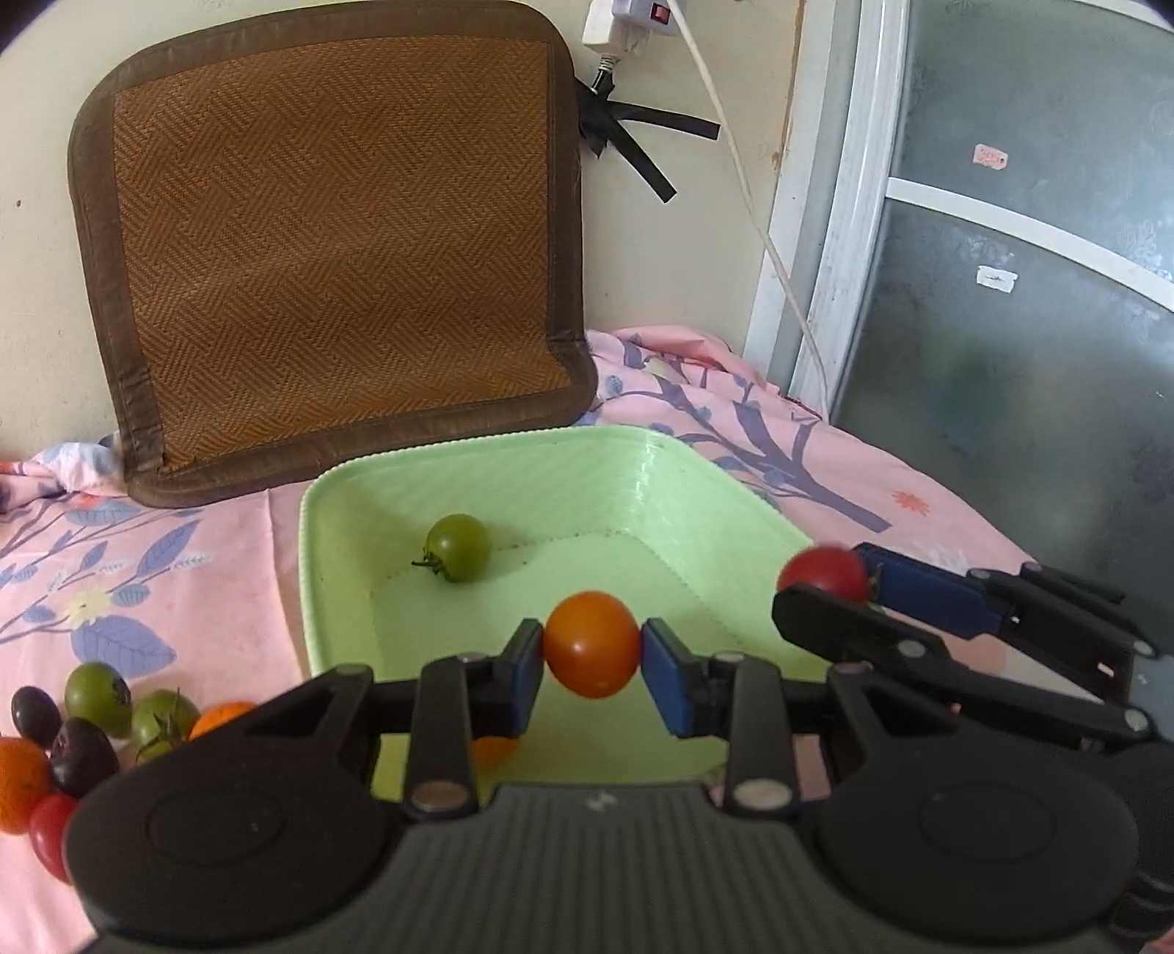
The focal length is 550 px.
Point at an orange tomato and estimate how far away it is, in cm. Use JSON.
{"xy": [593, 634], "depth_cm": 13.5}
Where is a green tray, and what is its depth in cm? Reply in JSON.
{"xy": [625, 511], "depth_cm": 26.0}
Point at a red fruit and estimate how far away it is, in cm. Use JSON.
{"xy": [837, 571], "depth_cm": 14.6}
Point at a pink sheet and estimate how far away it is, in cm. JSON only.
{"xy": [181, 597], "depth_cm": 18.9}
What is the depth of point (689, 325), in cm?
54.3
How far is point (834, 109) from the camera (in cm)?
42.4
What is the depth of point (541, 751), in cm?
16.3
